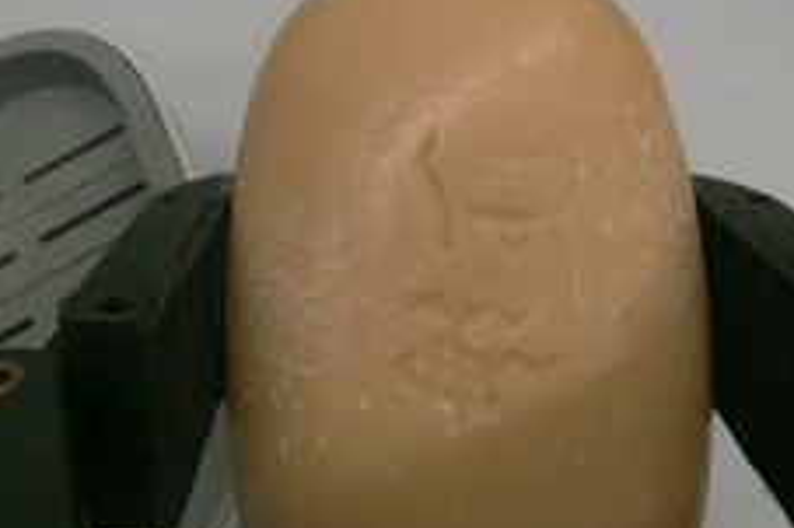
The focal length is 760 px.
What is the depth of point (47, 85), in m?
0.175
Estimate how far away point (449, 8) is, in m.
0.085
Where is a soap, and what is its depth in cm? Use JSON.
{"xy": [470, 305], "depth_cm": 7.3}
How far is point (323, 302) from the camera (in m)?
0.076
